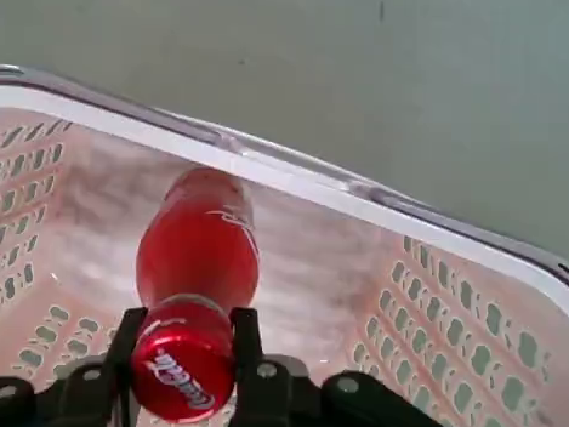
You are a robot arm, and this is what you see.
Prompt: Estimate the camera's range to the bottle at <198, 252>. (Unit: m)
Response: 0.169 meters

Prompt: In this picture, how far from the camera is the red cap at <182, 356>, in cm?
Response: 11.6 centimeters

